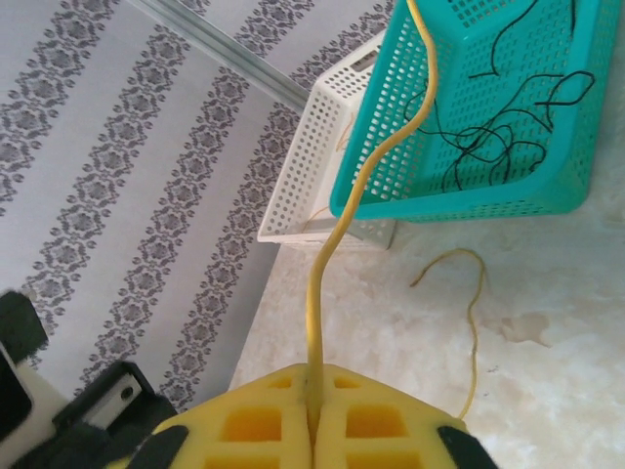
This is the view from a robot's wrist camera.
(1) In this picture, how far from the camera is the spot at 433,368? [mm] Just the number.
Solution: 373
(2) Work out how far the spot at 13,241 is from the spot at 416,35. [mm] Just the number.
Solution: 677
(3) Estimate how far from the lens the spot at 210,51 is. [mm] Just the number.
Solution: 762
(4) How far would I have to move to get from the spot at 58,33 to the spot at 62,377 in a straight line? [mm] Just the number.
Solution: 572
